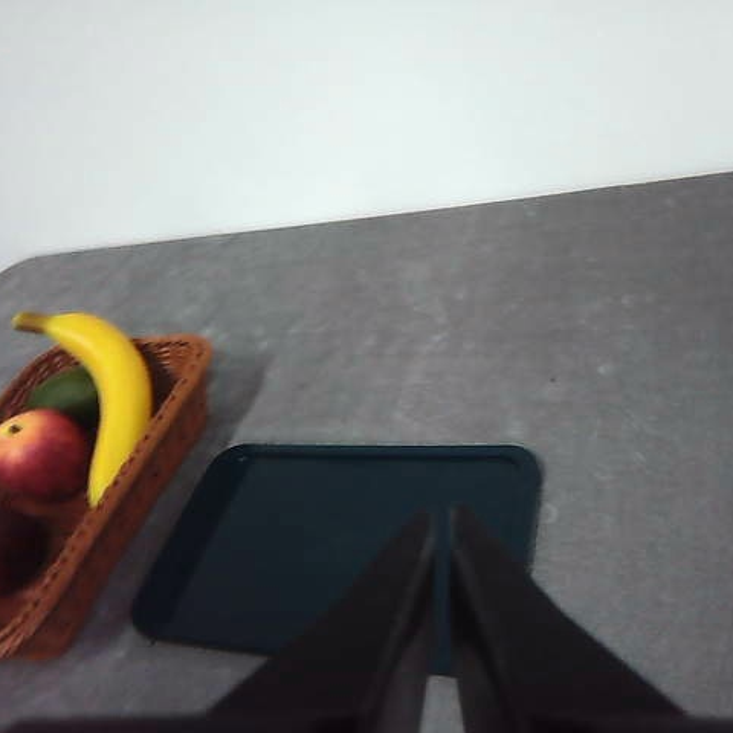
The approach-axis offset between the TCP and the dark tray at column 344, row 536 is 29.6 centimetres.
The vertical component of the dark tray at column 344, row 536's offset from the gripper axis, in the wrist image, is 21.1 centimetres down.
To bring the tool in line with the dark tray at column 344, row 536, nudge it left.
